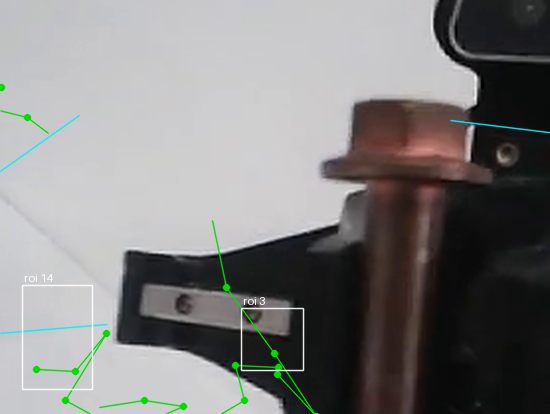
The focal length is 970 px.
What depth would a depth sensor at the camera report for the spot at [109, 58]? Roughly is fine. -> 31 in
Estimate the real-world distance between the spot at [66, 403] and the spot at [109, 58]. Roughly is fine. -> 12 in
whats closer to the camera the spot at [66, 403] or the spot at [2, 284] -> the spot at [66, 403]
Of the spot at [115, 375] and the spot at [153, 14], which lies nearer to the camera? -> the spot at [115, 375]
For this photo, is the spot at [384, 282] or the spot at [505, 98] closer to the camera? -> the spot at [384, 282]
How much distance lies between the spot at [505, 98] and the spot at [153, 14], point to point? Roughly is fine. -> 24 in
